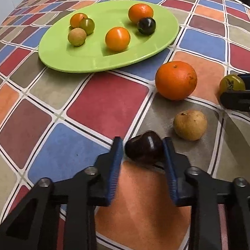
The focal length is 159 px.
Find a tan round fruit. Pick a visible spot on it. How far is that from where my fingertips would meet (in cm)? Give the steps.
Where the fingertips would meet: at (141, 142), depth: about 13.1 cm
Tan round fruit: at (190, 124), depth: about 11.6 cm
Forward = object depth - fingertip depth = 11.6 - 13.1 = -1.5 cm
Right of the fingertips: about 3.7 cm
Down from the fingertips: about -1.7 cm
Straight-line distance = sqrt(forward^2 + right^2 + down^2) = sqrt((-1.5)^2 + 3.7^2 + (-1.7)^2) = 4.3 cm
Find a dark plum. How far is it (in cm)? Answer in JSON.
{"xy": [143, 150], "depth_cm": 10.8}
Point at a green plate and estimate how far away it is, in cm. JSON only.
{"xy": [92, 60], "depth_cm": 17.3}
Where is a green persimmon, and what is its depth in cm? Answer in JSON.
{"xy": [231, 83], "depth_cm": 13.9}
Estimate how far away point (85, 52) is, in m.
0.197
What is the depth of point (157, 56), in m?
0.195
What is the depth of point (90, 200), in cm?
6.2
